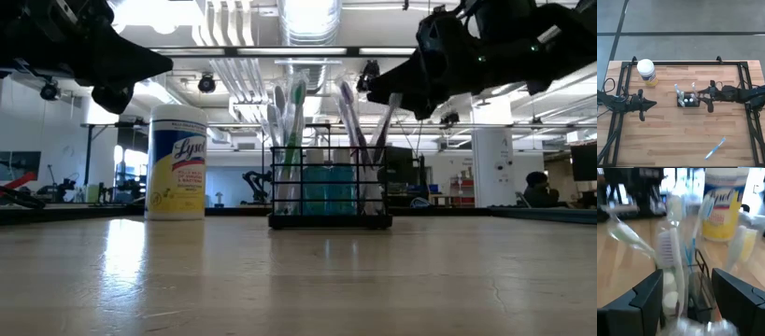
Distance from the fingertips to the yellow-labelled jar at [723, 205]: thirty-two centimetres.
In the wrist camera image, the vertical offset of the black holder at [697, 282] from the gripper's pointing line is six centimetres down.
The horizontal offset in the image from the tool tip to the black holder at [697, 282] is two centimetres to the right.
